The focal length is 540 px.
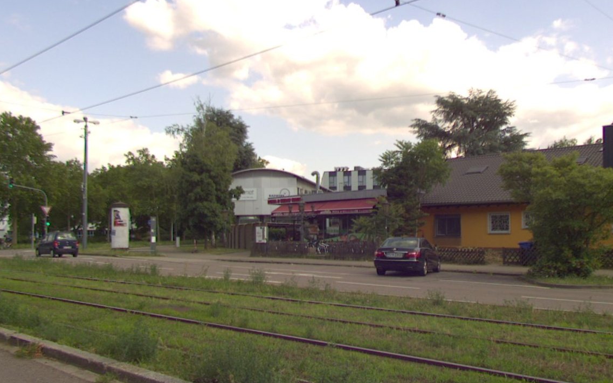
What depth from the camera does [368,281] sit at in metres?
17.8

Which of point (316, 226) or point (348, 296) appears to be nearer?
point (348, 296)

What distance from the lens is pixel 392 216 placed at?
29.9 metres

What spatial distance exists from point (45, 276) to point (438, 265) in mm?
14911

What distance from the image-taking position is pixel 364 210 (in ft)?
108

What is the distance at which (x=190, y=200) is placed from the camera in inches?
1716

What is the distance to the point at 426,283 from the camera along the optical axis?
16988 mm

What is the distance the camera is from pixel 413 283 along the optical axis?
56.0 ft

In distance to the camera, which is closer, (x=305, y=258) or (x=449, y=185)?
(x=305, y=258)

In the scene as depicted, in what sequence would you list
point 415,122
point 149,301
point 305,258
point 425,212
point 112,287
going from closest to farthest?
point 149,301 → point 112,287 → point 305,258 → point 425,212 → point 415,122

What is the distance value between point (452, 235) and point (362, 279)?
22855mm

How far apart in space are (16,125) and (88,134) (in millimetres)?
39050

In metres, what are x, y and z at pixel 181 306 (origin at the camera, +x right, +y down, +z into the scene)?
(-2.49, 2.27, 10.92)

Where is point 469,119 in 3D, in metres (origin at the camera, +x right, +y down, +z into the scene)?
(18.74, -8.08, 61.06)

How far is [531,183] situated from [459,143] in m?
41.1

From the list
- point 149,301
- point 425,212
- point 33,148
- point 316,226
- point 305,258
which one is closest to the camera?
point 149,301

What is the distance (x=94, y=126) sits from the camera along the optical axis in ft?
153

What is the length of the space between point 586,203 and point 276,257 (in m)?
21.3

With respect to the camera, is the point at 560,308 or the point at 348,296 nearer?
the point at 560,308

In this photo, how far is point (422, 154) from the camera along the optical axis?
32258 mm

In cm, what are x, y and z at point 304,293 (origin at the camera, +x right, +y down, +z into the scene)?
(-4, 233, 1258)

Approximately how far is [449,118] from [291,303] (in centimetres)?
5304

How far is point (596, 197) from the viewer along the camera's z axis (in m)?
17.0
